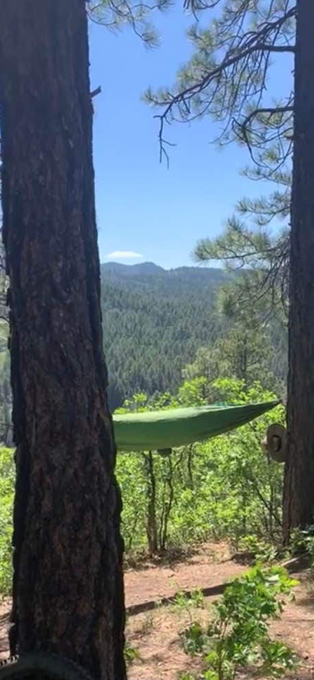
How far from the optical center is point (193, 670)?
2574 millimetres

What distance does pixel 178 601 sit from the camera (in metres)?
2.23

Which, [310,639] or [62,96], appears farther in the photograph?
[310,639]

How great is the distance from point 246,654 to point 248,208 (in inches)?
174

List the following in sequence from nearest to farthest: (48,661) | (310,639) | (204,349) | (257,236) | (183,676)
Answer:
(48,661) < (183,676) < (310,639) < (257,236) < (204,349)

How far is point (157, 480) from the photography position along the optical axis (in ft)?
20.3

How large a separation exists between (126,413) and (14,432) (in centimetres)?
370

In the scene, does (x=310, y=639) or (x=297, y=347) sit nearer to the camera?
(x=310, y=639)

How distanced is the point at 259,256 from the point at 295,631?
134 inches

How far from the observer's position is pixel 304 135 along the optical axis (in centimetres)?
441

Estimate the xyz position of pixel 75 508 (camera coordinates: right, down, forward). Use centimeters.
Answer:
(-20, 42, 164)

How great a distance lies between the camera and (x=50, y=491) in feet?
5.38

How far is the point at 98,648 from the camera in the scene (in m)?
1.63

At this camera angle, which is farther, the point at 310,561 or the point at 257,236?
the point at 257,236

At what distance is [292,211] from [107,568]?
3260mm

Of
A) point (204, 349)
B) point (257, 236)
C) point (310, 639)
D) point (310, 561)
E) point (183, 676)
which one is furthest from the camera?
point (204, 349)

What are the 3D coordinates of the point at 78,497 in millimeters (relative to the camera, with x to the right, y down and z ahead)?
(-196, 389, 1643)

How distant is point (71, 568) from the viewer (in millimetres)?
1627

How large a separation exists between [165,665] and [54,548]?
134 centimetres

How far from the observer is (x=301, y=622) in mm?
2978

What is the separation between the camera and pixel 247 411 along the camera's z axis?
16.5 ft

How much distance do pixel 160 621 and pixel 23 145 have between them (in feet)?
8.26

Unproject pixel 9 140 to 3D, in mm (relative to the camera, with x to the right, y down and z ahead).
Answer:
(-354, -473, 1713)
